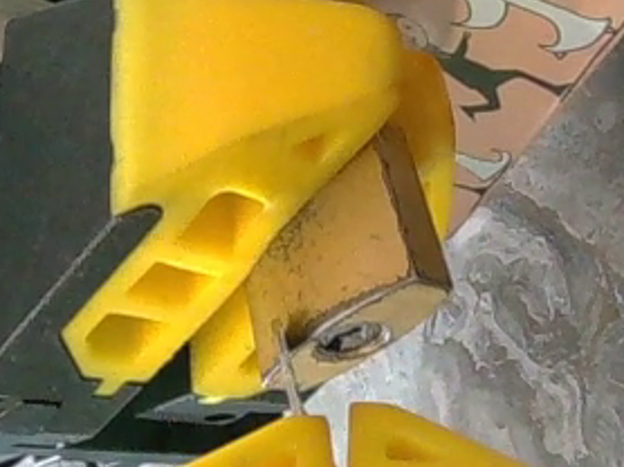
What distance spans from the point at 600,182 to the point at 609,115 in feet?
0.071

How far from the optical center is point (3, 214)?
0.414 feet

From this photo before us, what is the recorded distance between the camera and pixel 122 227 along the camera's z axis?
0.351ft

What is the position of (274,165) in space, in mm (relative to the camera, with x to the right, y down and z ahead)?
(-5, -9, 110)

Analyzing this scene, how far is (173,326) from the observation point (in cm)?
12.7

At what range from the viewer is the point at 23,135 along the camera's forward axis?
126 millimetres

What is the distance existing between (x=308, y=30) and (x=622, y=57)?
0.188m

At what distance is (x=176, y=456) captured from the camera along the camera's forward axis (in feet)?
0.551

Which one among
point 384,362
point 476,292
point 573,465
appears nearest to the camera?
point 573,465

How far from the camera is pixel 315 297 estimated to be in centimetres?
11.4

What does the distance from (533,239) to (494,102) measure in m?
0.134

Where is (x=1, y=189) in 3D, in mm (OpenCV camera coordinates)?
(-45, -7, 128)

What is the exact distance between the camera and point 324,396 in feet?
1.318

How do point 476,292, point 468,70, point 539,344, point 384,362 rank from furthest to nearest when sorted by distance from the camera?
point 384,362 > point 476,292 > point 539,344 > point 468,70

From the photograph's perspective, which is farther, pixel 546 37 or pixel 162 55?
pixel 546 37

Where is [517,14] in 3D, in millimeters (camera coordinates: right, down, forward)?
(34, -36, 141)

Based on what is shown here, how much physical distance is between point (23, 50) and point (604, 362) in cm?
18.1

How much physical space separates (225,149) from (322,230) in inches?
0.75

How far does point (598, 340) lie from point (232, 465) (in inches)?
7.48

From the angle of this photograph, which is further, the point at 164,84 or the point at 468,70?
the point at 468,70

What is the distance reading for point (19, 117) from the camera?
128mm

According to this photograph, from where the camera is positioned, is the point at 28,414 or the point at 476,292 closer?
the point at 28,414

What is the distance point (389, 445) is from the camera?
0.281ft
